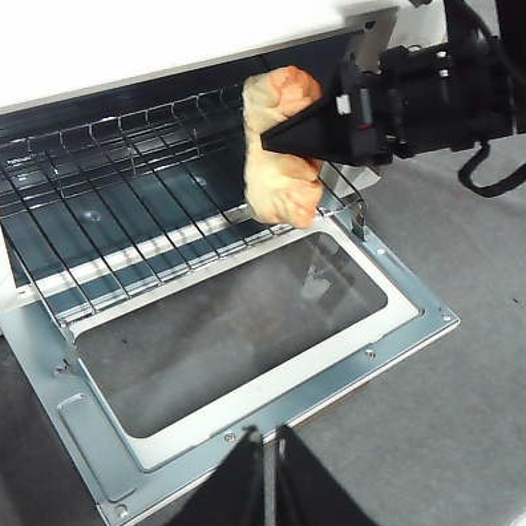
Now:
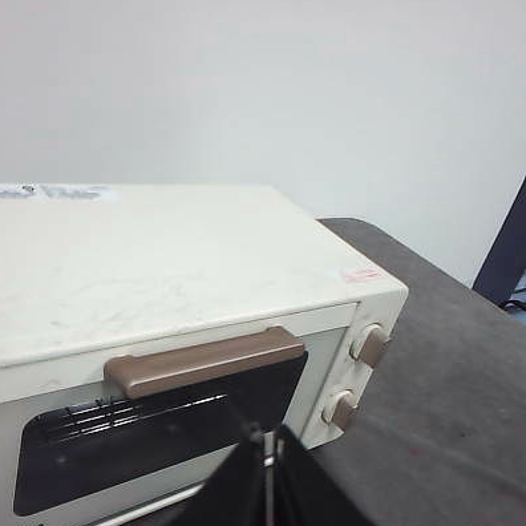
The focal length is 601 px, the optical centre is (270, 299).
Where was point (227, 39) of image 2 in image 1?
out of view
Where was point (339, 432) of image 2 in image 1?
[375, 177]
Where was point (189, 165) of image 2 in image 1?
out of view
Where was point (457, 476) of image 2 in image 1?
[502, 216]
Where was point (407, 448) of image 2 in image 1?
[449, 190]
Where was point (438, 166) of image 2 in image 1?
out of view
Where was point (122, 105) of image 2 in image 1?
out of view
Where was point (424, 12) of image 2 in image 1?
out of view
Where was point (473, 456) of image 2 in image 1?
[522, 195]
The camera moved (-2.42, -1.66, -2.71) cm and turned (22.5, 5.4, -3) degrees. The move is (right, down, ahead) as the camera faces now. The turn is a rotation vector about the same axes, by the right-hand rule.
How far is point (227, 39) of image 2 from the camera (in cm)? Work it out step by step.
Match in image 1: out of view, so can't triangulate
Estimated depth ≈ 83.9 cm
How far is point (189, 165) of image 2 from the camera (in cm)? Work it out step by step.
Match in image 1: out of view, so can't triangulate
Estimated depth ≈ 92.3 cm
